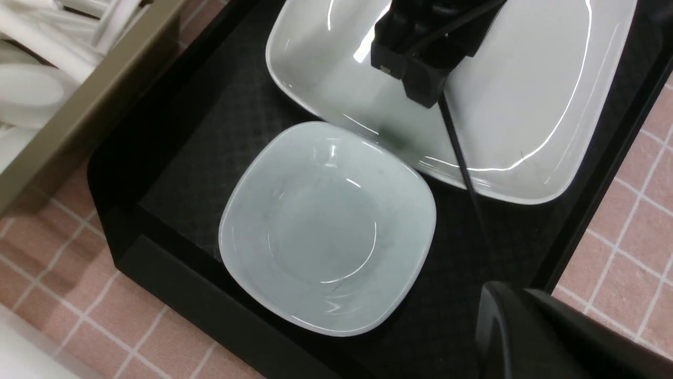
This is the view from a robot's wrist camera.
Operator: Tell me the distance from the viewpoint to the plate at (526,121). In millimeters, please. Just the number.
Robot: 356
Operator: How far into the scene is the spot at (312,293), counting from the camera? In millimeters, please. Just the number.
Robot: 310
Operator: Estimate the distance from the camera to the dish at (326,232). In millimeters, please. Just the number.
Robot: 325
